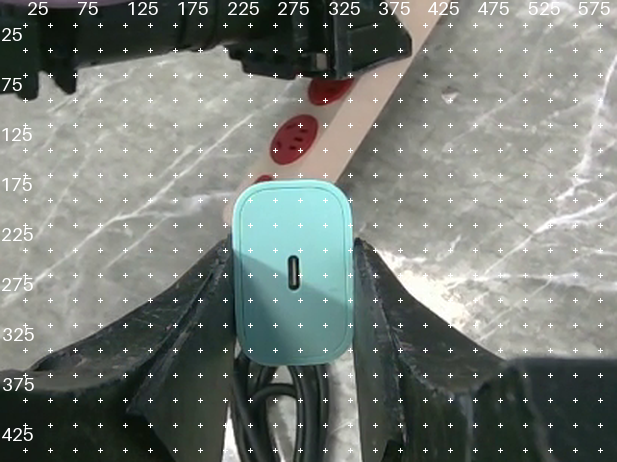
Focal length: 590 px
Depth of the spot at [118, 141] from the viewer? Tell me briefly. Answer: 45.1 centimetres.
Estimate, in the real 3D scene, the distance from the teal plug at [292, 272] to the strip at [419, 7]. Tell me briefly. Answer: Looks like 28.3 centimetres.
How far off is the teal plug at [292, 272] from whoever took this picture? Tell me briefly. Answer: Maybe 13.5 centimetres.
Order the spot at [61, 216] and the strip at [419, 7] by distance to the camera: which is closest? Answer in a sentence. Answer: It looks like the strip at [419, 7] is nearer.
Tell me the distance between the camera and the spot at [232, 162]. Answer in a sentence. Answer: I'd say 41.3 centimetres.
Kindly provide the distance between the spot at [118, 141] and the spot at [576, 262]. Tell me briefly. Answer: Close to 33.4 centimetres.
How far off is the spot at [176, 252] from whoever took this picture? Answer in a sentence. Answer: The spot at [176, 252] sits about 40.4 centimetres away.
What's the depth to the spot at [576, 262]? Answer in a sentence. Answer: It's roughly 32.2 centimetres from the lens.
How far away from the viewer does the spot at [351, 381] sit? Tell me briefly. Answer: Somewhere near 34.1 centimetres.
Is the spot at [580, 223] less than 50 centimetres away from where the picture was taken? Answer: yes
